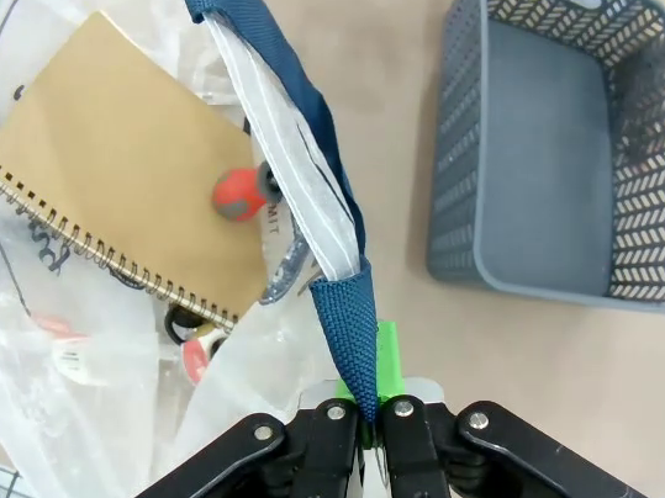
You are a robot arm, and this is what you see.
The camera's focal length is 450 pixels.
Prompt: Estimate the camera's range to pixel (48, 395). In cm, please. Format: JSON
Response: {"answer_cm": 30.5}

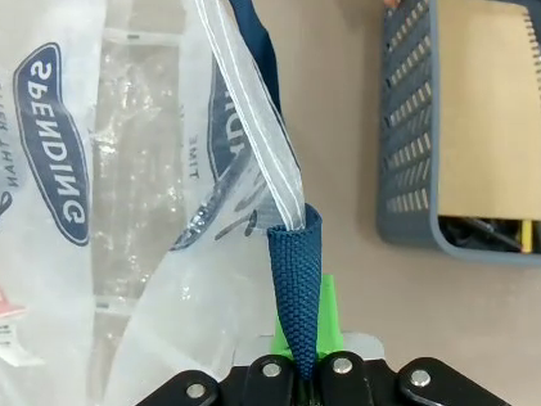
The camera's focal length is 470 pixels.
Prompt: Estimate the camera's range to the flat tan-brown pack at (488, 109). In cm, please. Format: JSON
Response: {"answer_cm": 33.9}

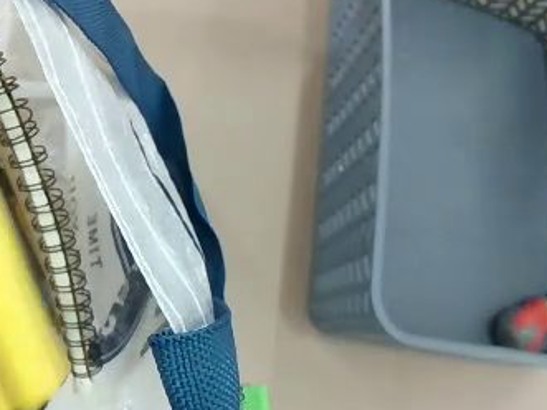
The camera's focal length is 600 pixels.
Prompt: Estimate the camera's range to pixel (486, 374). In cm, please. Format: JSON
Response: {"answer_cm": 40.3}

